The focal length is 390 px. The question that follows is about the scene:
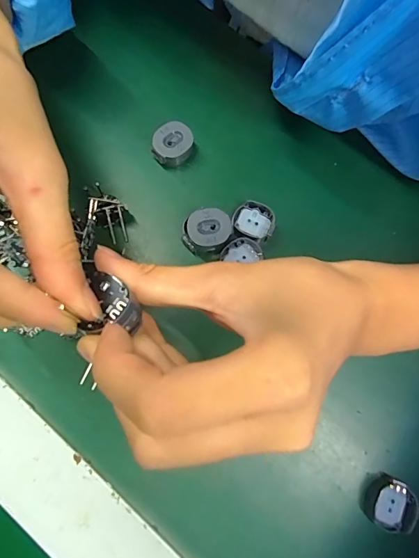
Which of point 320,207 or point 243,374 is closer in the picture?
point 243,374

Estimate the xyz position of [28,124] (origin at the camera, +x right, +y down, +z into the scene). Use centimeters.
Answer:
(-6.3, -5.4, 13.5)

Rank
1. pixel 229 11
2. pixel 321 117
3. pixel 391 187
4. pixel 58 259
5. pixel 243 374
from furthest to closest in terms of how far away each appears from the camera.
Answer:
pixel 229 11 > pixel 391 187 > pixel 321 117 > pixel 58 259 > pixel 243 374

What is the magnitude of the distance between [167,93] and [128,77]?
0.031 m

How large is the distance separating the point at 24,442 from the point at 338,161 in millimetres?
281

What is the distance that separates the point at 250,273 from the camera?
6.06 inches

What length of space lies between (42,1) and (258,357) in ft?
0.776

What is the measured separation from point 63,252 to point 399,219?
0.238 meters

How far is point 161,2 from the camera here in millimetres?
324

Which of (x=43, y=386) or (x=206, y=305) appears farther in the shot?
(x=43, y=386)

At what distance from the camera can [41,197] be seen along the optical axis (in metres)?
0.133

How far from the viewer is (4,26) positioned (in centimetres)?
15.9

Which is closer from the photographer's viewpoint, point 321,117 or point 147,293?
point 147,293

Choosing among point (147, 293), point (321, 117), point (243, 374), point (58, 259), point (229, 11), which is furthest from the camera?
point (229, 11)

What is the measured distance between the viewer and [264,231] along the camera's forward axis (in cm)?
26.3

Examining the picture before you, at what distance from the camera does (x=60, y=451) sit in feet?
0.770

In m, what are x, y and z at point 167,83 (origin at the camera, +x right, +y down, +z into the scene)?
(-0.032, -0.147, 0.292)

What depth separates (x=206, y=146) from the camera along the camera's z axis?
0.287 m

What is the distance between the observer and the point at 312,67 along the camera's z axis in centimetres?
20.1

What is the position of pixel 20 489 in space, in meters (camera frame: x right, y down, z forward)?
(-0.111, 0.124, 0.229)

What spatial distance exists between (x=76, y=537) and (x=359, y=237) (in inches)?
10.39

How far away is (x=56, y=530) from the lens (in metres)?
0.224

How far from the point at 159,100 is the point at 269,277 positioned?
0.654 feet
